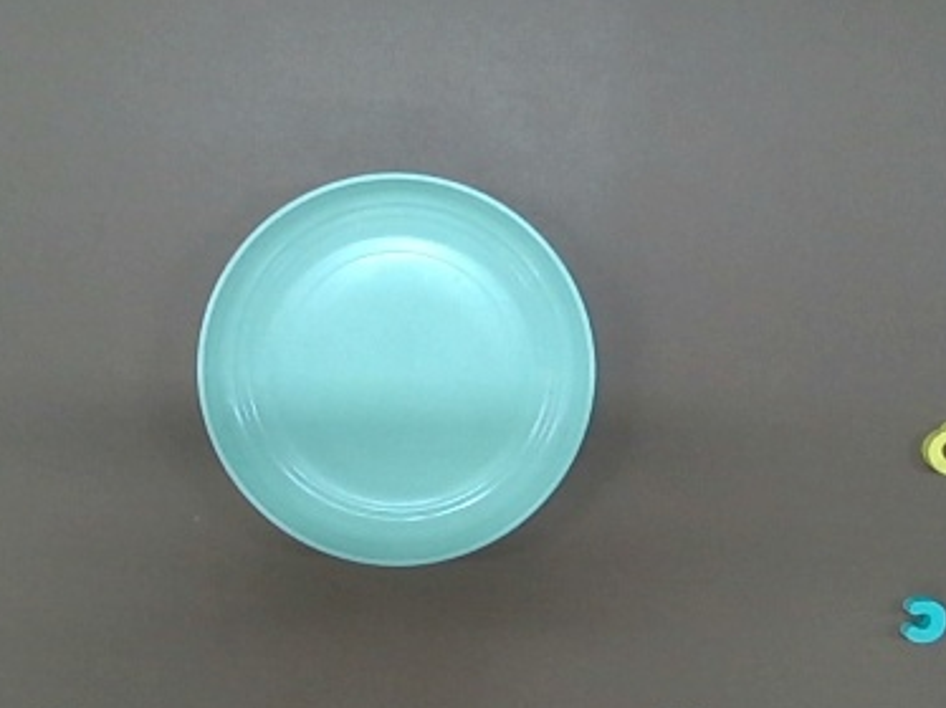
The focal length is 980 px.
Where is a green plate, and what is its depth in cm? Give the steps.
Position in the image: (395, 355)
Edge pixels: (198, 370), (593, 370)
Span in pixels = 593 − 198 = 395 px
True span ≈ 19.7 cm
Depth = focal length × true span / span in pixels = 980 × 19.7 / 395 = 48.9 cm
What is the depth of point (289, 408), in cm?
50.7
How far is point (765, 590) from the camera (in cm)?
53.0
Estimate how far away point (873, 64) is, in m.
0.50
